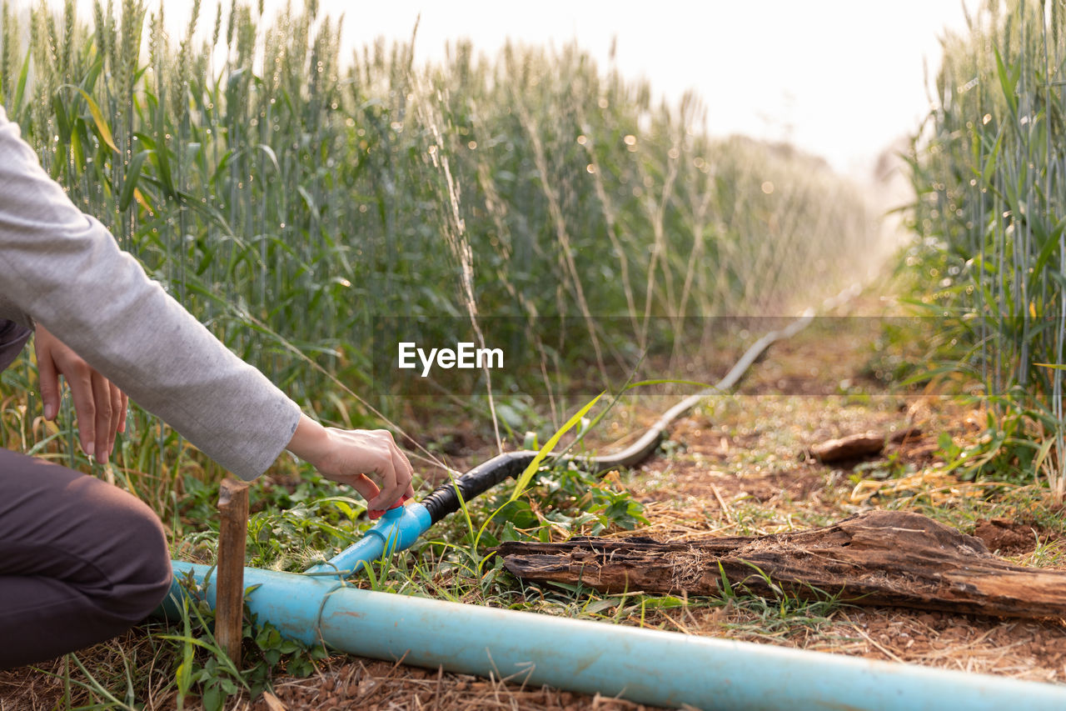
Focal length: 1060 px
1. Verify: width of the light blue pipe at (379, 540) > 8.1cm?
no
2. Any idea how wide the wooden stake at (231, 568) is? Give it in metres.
0.026m
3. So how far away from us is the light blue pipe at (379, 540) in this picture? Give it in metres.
1.236m
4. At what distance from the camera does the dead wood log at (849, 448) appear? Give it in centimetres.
187.1cm
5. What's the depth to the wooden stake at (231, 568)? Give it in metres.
1.066m
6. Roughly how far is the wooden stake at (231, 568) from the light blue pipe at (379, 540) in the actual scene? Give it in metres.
0.210m
